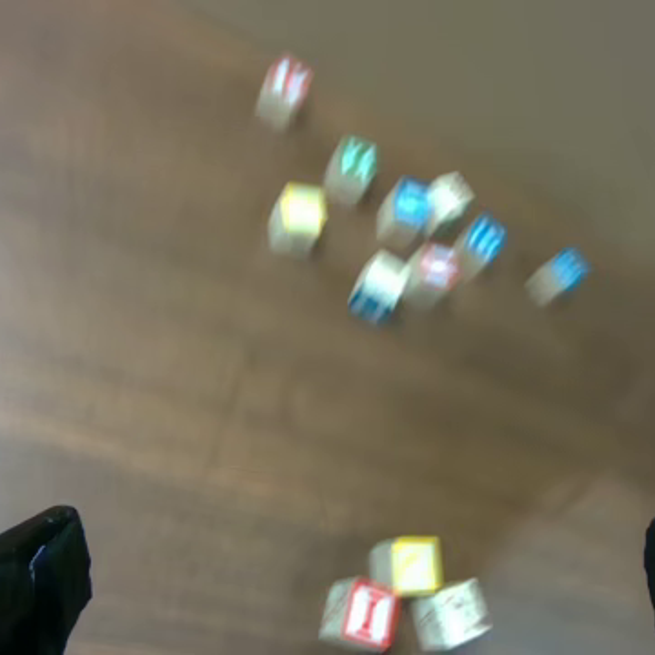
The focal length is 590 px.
gripper pushed 200 millimetres where it points... still short of the blue-edged cube near (403, 217)?
yep

Does the direction the gripper faces take it within 30 millimetres of the blue-edged cube near (403, 217)?
nope

